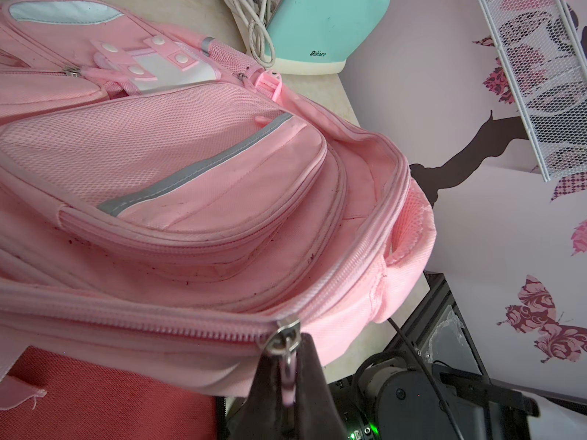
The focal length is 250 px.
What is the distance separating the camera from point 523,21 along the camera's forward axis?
404 mm

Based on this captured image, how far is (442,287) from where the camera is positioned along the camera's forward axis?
63.6cm

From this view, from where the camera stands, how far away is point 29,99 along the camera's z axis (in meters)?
0.156

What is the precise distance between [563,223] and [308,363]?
62.5cm

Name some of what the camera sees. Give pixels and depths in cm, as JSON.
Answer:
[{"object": "silver slider", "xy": [285, 337], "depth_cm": 8.1}]

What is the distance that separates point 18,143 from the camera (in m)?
0.130

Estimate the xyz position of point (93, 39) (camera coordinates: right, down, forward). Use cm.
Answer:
(-20.0, -16.9, 23.3)

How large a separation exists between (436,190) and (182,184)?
0.614 m

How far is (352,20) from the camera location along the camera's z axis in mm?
455

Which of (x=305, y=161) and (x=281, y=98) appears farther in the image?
(x=281, y=98)

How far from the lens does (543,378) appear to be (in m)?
0.576

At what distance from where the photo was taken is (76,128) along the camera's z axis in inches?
5.94

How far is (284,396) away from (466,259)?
0.680 m

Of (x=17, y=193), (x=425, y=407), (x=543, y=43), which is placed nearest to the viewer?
(x=17, y=193)

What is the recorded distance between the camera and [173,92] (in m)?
0.204

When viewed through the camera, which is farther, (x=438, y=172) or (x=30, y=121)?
(x=438, y=172)

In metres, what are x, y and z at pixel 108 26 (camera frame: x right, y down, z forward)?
(-0.201, -0.196, 0.252)

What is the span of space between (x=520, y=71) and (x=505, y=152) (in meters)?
0.136
